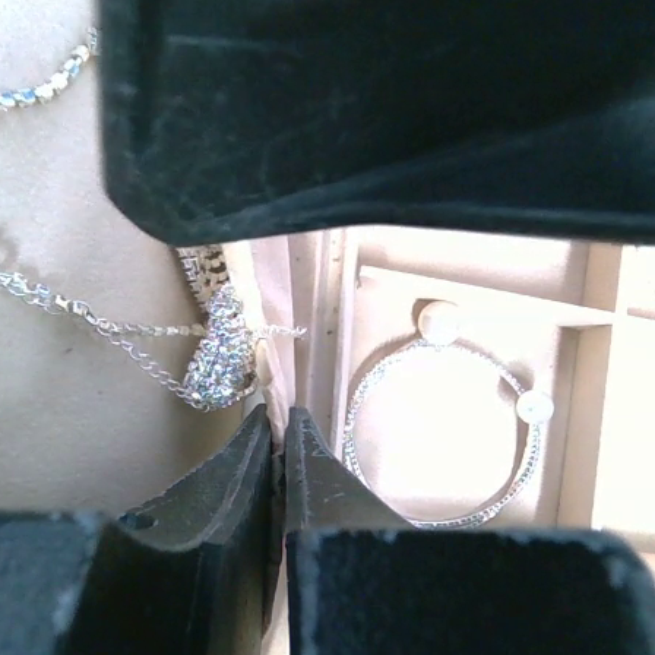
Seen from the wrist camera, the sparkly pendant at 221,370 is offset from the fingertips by 1.2 centimetres to the left.
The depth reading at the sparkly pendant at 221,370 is 12.6 centimetres.
